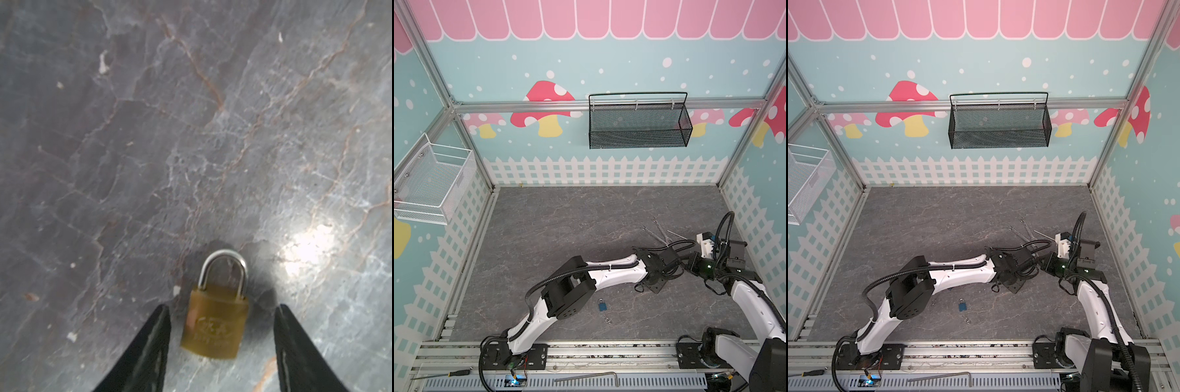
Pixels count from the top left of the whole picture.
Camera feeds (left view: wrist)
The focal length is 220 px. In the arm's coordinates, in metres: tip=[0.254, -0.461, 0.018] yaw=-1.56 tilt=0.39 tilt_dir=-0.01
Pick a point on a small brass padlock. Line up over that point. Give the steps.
Small brass padlock: at (216, 327)
Going straight down, the gripper lands at: (218, 320)
Offset right in the image ≈ 0.000 m
Offset up in the image ≈ 0.001 m
Image right, in the arm's axes = (cos(yaw), sin(yaw)) = (cos(-1.56), sin(-1.56)) = (0.011, -1.000)
Image up, in the arm's axes = (-sin(yaw), cos(yaw)) = (1.000, 0.011)
Move = offset right × image right + offset up × image up = 0.000 × (0.011, -1.000) + 0.001 × (1.000, 0.011) = (0.001, 0.000) m
New position = tip + move = (0.254, -0.461) + (0.001, 0.000) = (0.255, -0.461) m
Distance to move = √(0.001² + 0.000²) = 0.001 m
Lined up before moving (within 0.02 m)? 0.001 < 0.02, so yes
